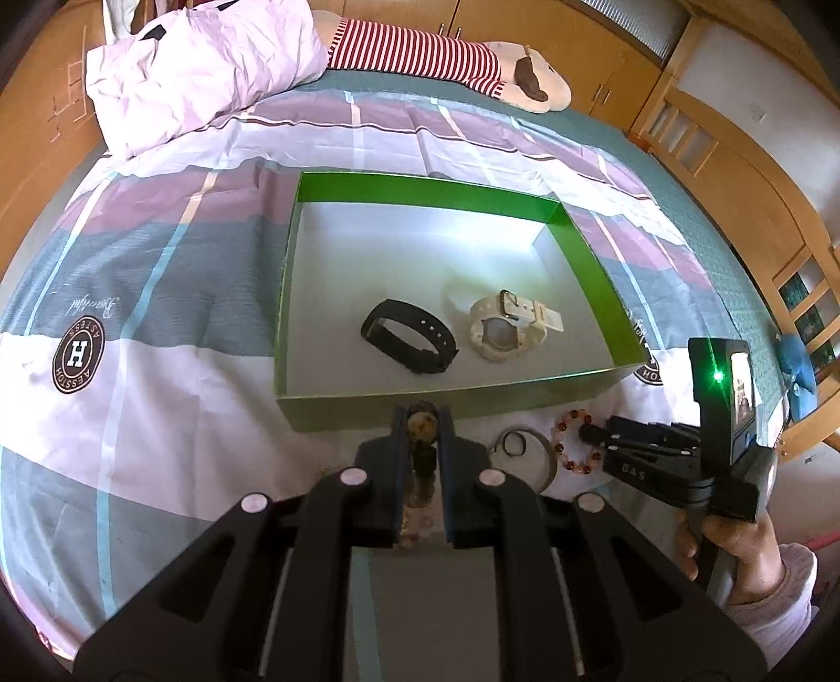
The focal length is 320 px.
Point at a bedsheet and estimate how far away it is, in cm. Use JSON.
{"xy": [167, 245], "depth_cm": 25.5}
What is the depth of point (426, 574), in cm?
17.3
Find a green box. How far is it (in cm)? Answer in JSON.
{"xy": [368, 237], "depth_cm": 31.7}
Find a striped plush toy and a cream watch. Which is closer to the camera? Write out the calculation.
Striped plush toy: at (508, 72), depth ≈ 72.6 cm
Cream watch: at (512, 332), depth ≈ 27.5 cm
Compare the depths: 27.5 < 72.6
Answer: cream watch
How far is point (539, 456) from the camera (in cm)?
23.8
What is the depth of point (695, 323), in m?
0.401
